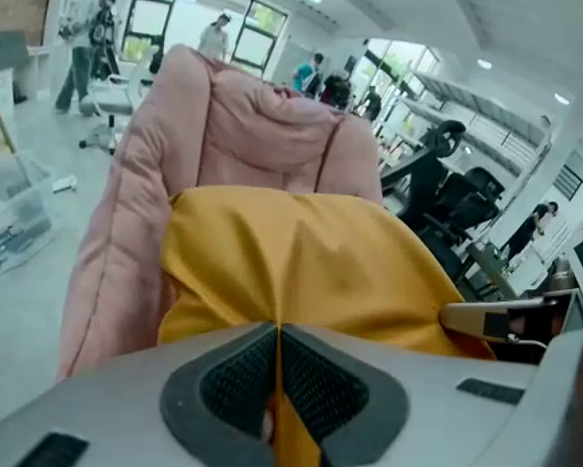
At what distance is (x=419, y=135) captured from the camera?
2.421m

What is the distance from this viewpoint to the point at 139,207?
26.8 cm

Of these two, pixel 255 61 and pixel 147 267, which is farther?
pixel 255 61

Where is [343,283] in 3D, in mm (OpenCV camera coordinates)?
(33, 32, 126)

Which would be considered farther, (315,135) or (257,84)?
(315,135)

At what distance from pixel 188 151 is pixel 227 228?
14.08 inches

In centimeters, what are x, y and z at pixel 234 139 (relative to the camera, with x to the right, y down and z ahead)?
(-13.8, -23.0, 45.3)

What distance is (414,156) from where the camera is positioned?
0.731 metres

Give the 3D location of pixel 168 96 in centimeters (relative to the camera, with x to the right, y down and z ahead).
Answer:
(-24.2, -27.3, 31.2)

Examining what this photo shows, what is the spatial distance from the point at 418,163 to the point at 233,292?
875mm

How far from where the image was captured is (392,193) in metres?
2.854

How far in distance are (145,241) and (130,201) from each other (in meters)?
0.069

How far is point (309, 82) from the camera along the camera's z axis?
3.151m

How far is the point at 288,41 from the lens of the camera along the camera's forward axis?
3.303 meters

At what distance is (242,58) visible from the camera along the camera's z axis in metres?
3.658

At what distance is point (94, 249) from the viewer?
0.655 feet

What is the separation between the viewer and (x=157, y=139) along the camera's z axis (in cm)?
30.3

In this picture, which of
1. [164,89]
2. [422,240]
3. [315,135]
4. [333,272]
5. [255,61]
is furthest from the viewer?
[255,61]

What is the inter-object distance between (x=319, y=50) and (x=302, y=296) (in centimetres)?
573.9

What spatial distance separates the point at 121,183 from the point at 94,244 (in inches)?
4.23

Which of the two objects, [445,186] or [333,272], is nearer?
[333,272]

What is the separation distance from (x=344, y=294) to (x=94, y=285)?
0.902 feet

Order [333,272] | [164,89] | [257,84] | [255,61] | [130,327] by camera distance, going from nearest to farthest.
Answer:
[333,272] → [130,327] → [164,89] → [257,84] → [255,61]
